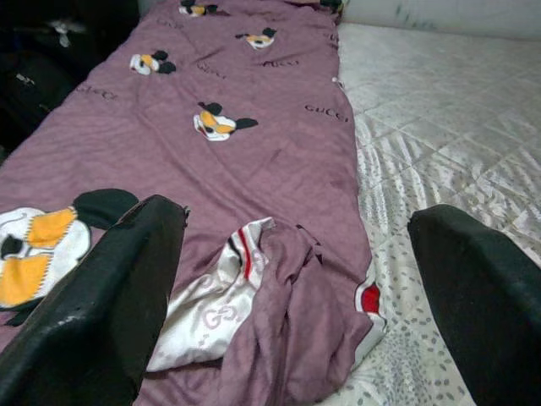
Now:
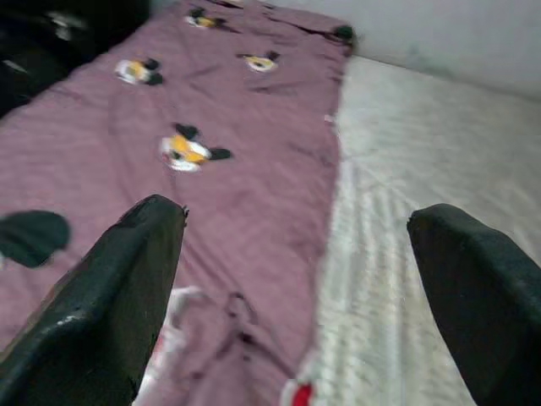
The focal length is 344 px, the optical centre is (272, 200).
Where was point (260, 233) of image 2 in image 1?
[302, 180]
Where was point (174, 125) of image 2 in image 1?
[197, 104]
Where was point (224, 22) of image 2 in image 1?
[216, 7]
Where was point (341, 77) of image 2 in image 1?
[336, 43]
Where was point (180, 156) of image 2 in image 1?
[212, 130]
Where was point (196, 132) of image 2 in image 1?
[219, 107]
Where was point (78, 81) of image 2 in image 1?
[99, 79]
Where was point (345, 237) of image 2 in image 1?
[374, 177]
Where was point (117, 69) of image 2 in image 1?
[131, 64]
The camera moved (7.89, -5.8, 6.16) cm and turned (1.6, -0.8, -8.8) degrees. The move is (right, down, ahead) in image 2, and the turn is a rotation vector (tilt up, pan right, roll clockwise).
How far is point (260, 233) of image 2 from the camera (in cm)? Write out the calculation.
In image 1: (302, 180)
Lens distortion: small
Corrected for the turn = (302, 180) rotated by (-1.6, 0.8, 8.8) degrees = (309, 195)
Disparity in x = 309 - 260 = 49 px
Pixels from centre = 309 - 272 = 37 px
Depth = (focal length * move right - pixels from centre * move ahead) / disparity = (344 * 7.89 - 37 * 6.16) / 49 = (2714.16 - 227.92) / 49 = 2486.24 / 49 = 50.7 cm
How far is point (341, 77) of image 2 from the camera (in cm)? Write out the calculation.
In image 1: (336, 43)
Lens distortion: small
Corrected for the turn = (336, 43) rotated by (-1.6, 0.8, 8.8) degrees = (363, 66)
Disparity in x = 363 - 341 = 22 px
Pixels from centre = 363 - 272 = 91 px
Depth = (focal length * move right - pixels from centre * move ahead) / disparity = (344 * 7.89 - 91 * 6.16) / 22 = (2714.16 - 560.56) / 22 = 2153.6 / 22 = 97.9 cm
